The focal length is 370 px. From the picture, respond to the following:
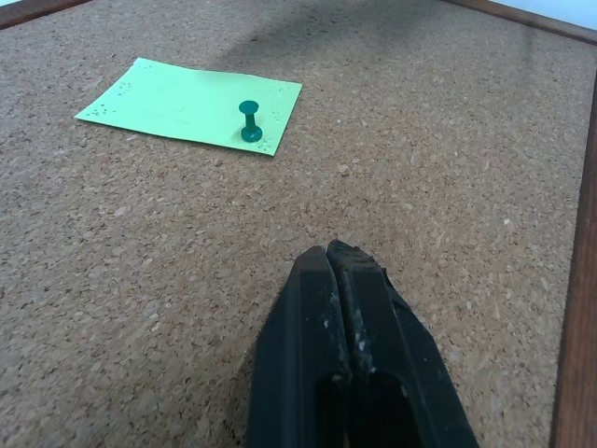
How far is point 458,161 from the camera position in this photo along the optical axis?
14.1 cm

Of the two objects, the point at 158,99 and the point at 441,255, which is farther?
the point at 158,99

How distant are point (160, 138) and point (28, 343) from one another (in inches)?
3.10

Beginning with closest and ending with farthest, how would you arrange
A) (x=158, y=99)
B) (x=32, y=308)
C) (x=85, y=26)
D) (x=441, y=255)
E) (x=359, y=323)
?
1. (x=359, y=323)
2. (x=32, y=308)
3. (x=441, y=255)
4. (x=158, y=99)
5. (x=85, y=26)

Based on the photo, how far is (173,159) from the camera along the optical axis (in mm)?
128

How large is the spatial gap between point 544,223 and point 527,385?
0.199 ft

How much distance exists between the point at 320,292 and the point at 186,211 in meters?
0.06

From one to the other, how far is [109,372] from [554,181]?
0.529 ft

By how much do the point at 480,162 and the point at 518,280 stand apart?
0.175 feet

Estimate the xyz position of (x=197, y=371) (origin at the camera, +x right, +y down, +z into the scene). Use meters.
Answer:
(-0.023, 0.034, 0.085)

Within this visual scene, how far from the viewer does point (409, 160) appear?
0.14 m

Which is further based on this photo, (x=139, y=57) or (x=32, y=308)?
(x=139, y=57)

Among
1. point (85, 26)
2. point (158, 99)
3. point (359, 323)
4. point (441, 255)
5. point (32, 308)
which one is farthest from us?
point (85, 26)

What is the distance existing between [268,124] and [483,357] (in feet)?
0.35

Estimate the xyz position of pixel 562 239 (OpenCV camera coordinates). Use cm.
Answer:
(8.9, 0.4, 12.1)

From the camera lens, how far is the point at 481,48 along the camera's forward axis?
0.21m

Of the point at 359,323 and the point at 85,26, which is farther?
the point at 85,26

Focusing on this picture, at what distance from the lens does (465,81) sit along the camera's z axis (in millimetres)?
181

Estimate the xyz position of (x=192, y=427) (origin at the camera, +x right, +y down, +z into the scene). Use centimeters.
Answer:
(-2.3, 4.3, 7.7)

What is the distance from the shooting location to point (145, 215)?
0.11m

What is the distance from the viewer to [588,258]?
0.12 m

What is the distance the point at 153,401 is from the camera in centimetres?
8.0

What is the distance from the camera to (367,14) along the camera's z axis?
224 mm
